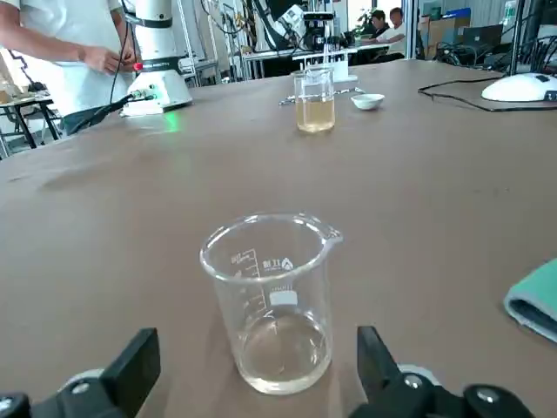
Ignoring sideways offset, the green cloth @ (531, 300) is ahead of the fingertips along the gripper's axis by 23 mm.
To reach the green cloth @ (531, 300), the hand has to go right.
